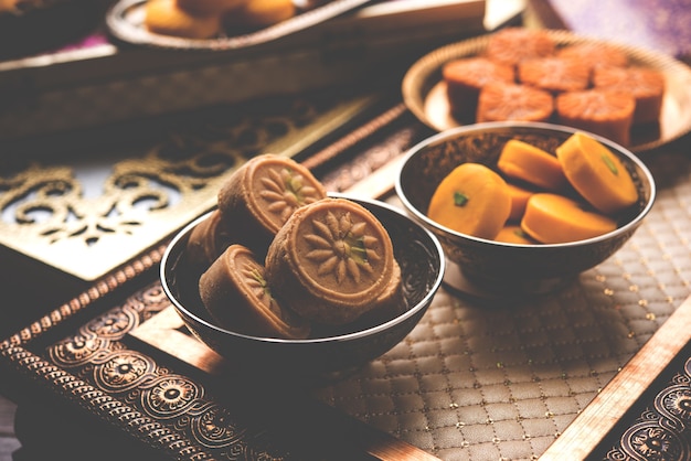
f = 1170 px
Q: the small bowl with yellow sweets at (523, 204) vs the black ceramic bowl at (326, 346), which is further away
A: The small bowl with yellow sweets
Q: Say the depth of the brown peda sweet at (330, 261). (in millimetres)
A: 419 millimetres
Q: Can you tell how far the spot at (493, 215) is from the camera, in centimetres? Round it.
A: 47 centimetres
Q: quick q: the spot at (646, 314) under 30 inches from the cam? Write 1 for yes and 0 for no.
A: 1
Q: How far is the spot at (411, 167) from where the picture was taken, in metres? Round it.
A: 0.52 metres
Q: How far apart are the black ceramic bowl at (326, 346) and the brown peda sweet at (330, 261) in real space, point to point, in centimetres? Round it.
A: 3 centimetres
